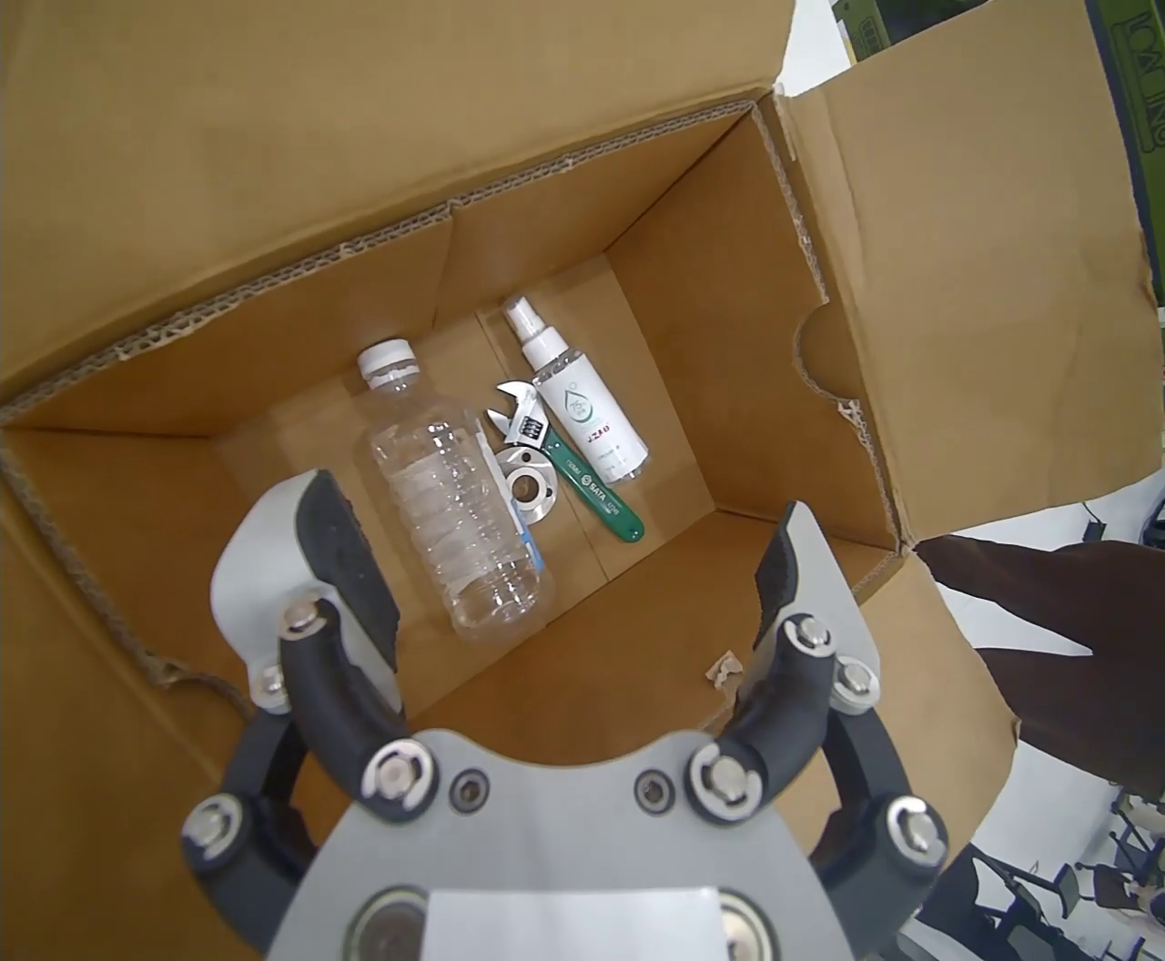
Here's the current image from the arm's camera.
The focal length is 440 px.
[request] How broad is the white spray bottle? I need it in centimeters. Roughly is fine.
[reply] 4 cm
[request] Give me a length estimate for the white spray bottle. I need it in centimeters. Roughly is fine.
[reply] 13 cm
